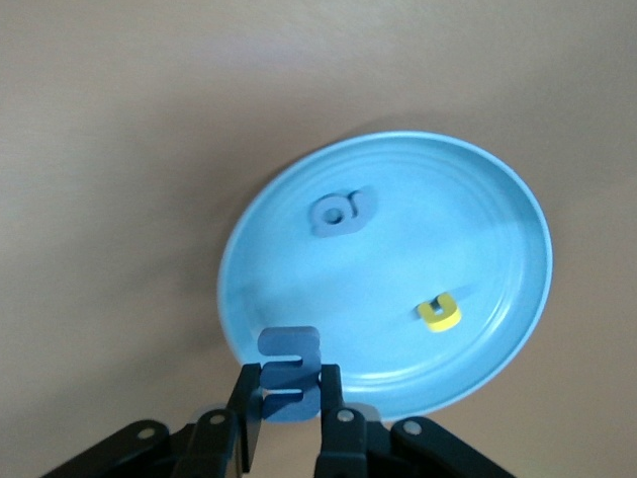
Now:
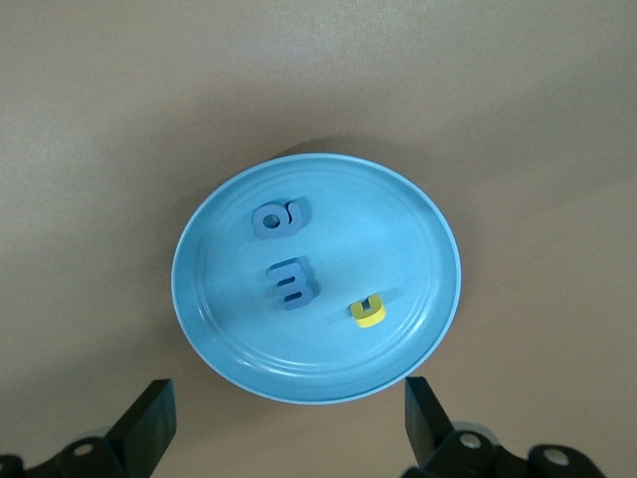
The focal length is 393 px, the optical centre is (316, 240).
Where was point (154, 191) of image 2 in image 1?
[193, 188]
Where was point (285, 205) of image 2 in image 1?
[348, 196]
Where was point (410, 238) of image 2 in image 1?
[488, 227]
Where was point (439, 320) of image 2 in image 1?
[522, 319]
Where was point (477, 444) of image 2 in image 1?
on the gripper
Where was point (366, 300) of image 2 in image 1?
[435, 300]
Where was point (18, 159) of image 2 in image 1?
[34, 158]
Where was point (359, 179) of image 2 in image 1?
[434, 162]
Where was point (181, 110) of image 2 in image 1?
[225, 90]
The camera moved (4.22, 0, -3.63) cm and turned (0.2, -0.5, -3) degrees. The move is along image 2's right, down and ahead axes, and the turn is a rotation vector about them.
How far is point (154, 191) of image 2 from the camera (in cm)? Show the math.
Match in image 1: (193, 188)
Lens distortion: small
Corrected for the turn = (193, 188) rotated by (-0.2, 0.5, 3) degrees = (200, 183)
Parallax in x = 200 − 154 = 46 px
Pixels from centre = 200 − 316 = -116 px
Depth = (focal length × move right − pixels from centre × move ahead) / parallax = (393 × 4.22 − (-116) × (-3.63)) / 46 = (1658.46 − 421.08) / 46 = 1237.38 / 46 = 26.9 cm
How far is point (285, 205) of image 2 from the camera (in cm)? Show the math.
Match in image 1: (348, 196)
Lens distortion: small
Corrected for the turn = (348, 196) rotated by (-0.2, 0.5, 3) degrees = (354, 199)
Parallax in x = 354 − 285 = 69 px
Pixels from centre = 354 − 316 = 38 px
Depth = (focal length × move right − pixels from centre × move ahead) / parallax = (393 × 4.22 − 38 × (-3.63)) / 69 = (1658.46 − (-137.94)) / 69 = 1796.4 / 69 = 26.0 cm
